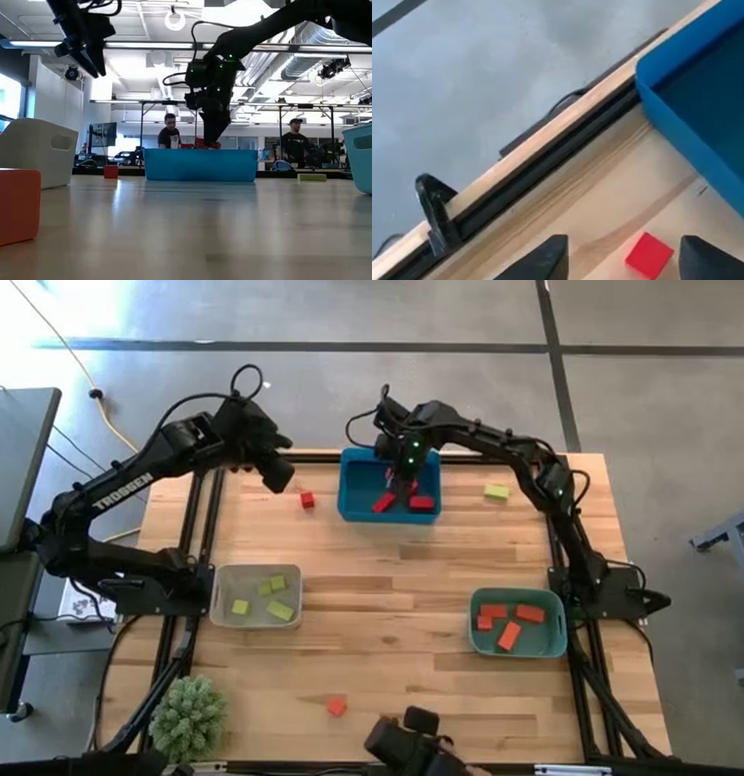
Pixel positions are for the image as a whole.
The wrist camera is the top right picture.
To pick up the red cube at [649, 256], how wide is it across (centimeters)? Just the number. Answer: 2.9
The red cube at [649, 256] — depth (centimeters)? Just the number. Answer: 31.6
